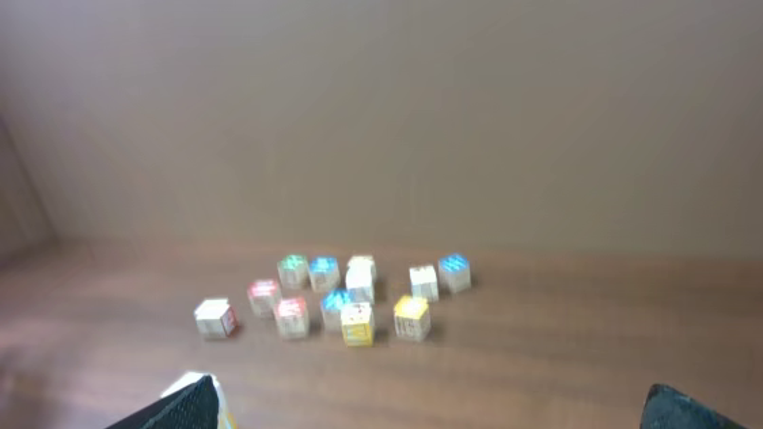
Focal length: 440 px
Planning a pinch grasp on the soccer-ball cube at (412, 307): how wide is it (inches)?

Best guess: 1.4 inches.

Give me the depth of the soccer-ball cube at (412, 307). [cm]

Looks like 47.4 centimetres.

